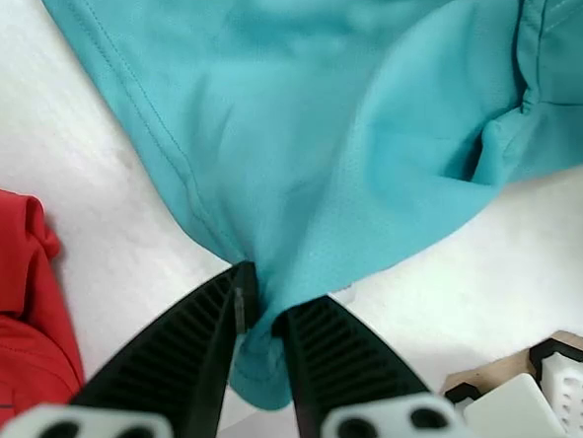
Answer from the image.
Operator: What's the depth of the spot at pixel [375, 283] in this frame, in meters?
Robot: 0.254
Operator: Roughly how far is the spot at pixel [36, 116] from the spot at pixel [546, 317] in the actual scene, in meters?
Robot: 0.303
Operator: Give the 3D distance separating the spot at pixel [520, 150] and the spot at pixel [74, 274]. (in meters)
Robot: 0.256
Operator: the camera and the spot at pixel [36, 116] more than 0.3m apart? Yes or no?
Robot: No
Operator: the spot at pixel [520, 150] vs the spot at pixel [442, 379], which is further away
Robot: spot at pixel [442, 379]
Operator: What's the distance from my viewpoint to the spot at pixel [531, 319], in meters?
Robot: 0.249
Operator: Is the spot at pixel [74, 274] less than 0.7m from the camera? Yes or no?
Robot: Yes
